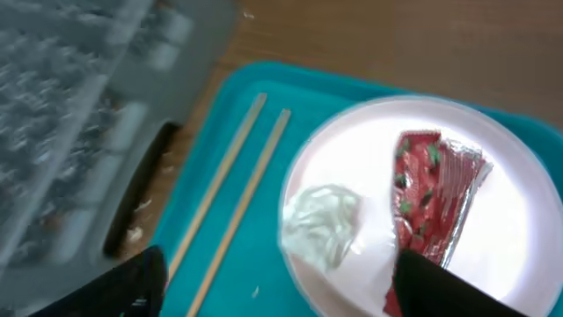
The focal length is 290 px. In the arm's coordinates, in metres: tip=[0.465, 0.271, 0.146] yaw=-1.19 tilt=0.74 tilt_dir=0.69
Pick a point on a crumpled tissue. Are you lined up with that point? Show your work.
Crumpled tissue: pixel (321, 224)
Where the gripper would land, going straight down: (327, 247)
Gap right in the picture ≈ -0.005 m
Gap up in the picture ≈ 0.018 m
Picture right, in the arm's axes = (cos(yaw), sin(yaw)) = (cos(-1.19), sin(-1.19)) = (0.372, -0.928)
Picture up, in the arm's axes = (-sin(yaw), cos(yaw)) = (0.928, 0.372)
Move = gap right · picture right + gap up · picture up = -0.005 · (0.372, -0.928) + 0.018 · (0.928, 0.372) = (0.015, 0.011) m
Goal = tip + move = (0.465, 0.271) + (0.015, 0.011) = (0.480, 0.282) m
Distance to move = √(0.015² + 0.011²) = 0.019 m
Lined up (within 0.02 m)? 0.019 < 0.02, so yes
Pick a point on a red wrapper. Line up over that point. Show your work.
Red wrapper: pixel (432, 198)
Where the gripper would land, going straight down: (327, 247)
Gap right in the picture ≈ 0.077 m
Gap up in the picture ≈ 0.035 m
Picture right, in the arm's axes = (cos(yaw), sin(yaw)) = (cos(-1.19), sin(-1.19)) = (0.372, -0.928)
Picture up, in the arm's axes = (-sin(yaw), cos(yaw)) = (0.928, 0.372)
Move = gap right · picture right + gap up · picture up = 0.077 · (0.372, -0.928) + 0.035 · (0.928, 0.372) = (0.061, -0.058) m
Goal = tip + move = (0.465, 0.271) + (0.061, -0.058) = (0.526, 0.213) m
Distance to move = √(0.061² + (-0.058)²) = 0.084 m
Already lined up (within 0.02 m)? 0.084 ≥ 0.02, so no
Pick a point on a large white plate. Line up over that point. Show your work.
Large white plate: pixel (509, 263)
Where the gripper would land, going straight down: (327, 247)
Gap right in the picture ≈ 0.121 m
Gap up in the picture ≈ -0.008 m
Picture right, in the arm's axes = (cos(yaw), sin(yaw)) = (cos(-1.19), sin(-1.19)) = (0.372, -0.928)
Picture up, in the arm's axes = (-sin(yaw), cos(yaw)) = (0.928, 0.372)
Move = gap right · picture right + gap up · picture up = 0.121 · (0.372, -0.928) + (-0.008) · (0.928, 0.372) = (0.038, -0.115) m
Goal = tip + move = (0.465, 0.271) + (0.038, -0.115) = (0.503, 0.156) m
Distance to move = √(0.038² + (-0.115)²) = 0.121 m
Already lined up (within 0.02 m)? 0.121 ≥ 0.02, so no
